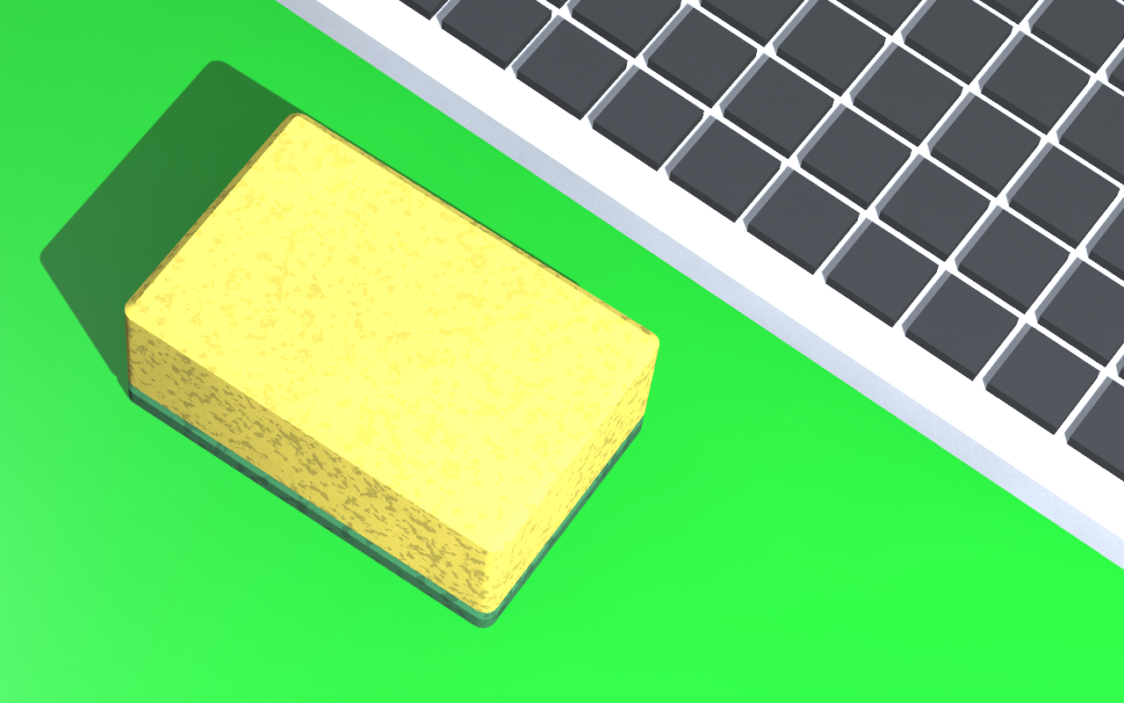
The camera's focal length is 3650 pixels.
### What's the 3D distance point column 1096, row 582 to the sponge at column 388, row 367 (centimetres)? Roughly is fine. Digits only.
15

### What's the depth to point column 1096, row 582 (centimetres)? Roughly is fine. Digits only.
71

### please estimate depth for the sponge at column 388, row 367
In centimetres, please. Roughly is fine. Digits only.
68

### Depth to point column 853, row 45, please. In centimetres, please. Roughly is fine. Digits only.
74

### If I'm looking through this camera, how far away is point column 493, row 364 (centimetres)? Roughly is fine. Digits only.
68

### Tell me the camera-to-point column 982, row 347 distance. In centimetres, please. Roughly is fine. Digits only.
71

